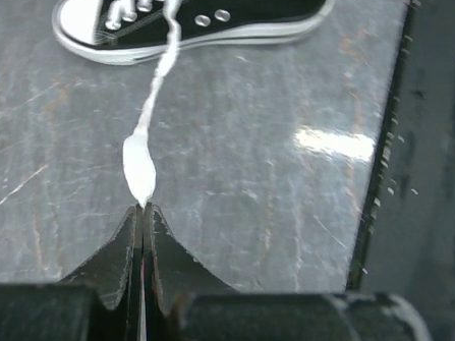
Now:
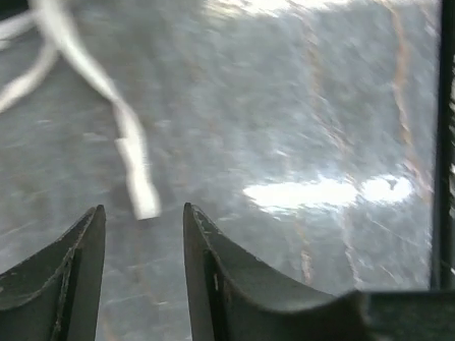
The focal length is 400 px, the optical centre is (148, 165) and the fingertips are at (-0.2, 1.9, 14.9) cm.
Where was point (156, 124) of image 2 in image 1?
[201, 127]
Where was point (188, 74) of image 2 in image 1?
[228, 104]
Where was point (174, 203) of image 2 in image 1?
[197, 175]
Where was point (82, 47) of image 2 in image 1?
[175, 75]
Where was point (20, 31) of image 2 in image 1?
[145, 57]
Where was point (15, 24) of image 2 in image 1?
[144, 51]
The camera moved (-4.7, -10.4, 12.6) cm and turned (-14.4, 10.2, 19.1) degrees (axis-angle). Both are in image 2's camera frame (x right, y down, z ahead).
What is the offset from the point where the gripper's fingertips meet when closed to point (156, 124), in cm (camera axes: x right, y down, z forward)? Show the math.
In image 1: (201, 127)
Lens distortion: small
Without the rotation = (201, 127) rotated by (14.4, -10.2, -19.1) degrees = (98, 18)
Parallax in y = 18 − 124 = -106 px
Pixels from centre = 18 − 165 = -147 px
Depth = (focal length × move down − pixels from centre × move ahead) / parallax = (400 × (-10.4) − (-147) × 12.6) / (-106) = (-4160 − (-1852.2)) / (-106) = -2307.8 / (-106) = 21.8 cm
Right of the camera = (x − centre x) × depth / focal length = (156 − 148) × 21.8 / 400 = 0.4 cm
Down from the camera = (y − centre y) × depth / focal length = (124 − 165) × 21.8 / 400 = -2.2 cm
From the fingertips = (right, down, depth) − fingertips = (0.4, -2.2, 21.8) − (-0.2, 1.9, 14.9) = (0.6, -4.1, 6.9) cm
Is that point where the fingertips would close? no
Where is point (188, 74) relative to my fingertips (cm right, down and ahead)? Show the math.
In image 1: (228, 104)
Lens distortion: small
Without the rotation = (228, 104) rotated by (14.4, -10.2, -19.1) degrees = (117, -15)
Parallax in y = -15 − 74 = -89 px
Pixels from centre = -15 − 165 = -180 px
Depth = (focal length × move down − pixels from centre × move ahead) / parallax = (400 × (-10.4) − (-180) × 12.6) / (-89) = (-4160 − (-2268)) / (-89) = -1892 / (-89) = 21.3 cm
Right of the camera = (x − centre x) × depth / focal length = (188 − 148) × 21.3 / 400 = 2.1 cm
Down from the camera = (y − centre y) × depth / focal length = (74 − 165) × 21.3 / 400 = -4.8 cm
From the fingertips = (right, down, depth) − fingertips = (2.1, -4.8, 21.3) − (-0.2, 1.9, 14.9) = (2.3, -6.7, 6.4) cm
Is that point where the fingertips would close? no
